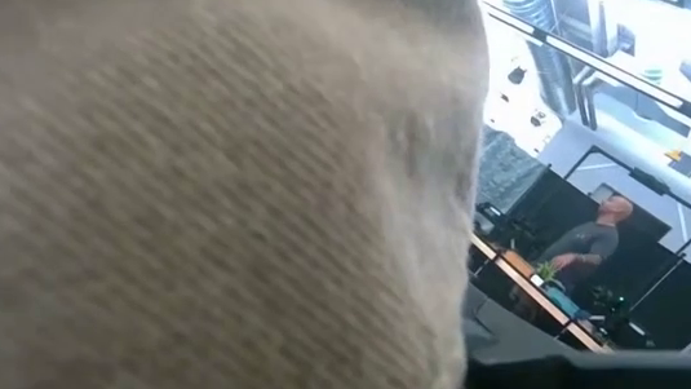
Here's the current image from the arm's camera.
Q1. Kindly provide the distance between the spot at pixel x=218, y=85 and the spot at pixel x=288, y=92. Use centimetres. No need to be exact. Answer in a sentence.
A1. The straight-line distance between the spot at pixel x=218, y=85 and the spot at pixel x=288, y=92 is 1 centimeter.

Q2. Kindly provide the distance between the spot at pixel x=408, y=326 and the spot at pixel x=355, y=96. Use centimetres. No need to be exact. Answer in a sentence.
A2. The straight-line distance between the spot at pixel x=408, y=326 and the spot at pixel x=355, y=96 is 4 centimeters.

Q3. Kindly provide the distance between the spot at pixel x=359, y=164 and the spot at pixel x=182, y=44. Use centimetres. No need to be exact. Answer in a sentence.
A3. The straight-line distance between the spot at pixel x=359, y=164 and the spot at pixel x=182, y=44 is 3 centimeters.

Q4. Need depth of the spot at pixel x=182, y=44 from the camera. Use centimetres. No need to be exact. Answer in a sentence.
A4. The distance between the lens and the spot at pixel x=182, y=44 is 6 centimeters.

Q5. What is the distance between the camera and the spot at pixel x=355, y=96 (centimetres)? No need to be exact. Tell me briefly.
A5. The spot at pixel x=355, y=96 sits 7 centimeters from the camera.

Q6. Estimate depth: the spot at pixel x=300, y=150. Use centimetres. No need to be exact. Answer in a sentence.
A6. The picture puts the spot at pixel x=300, y=150 at a depth of 6 centimeters.

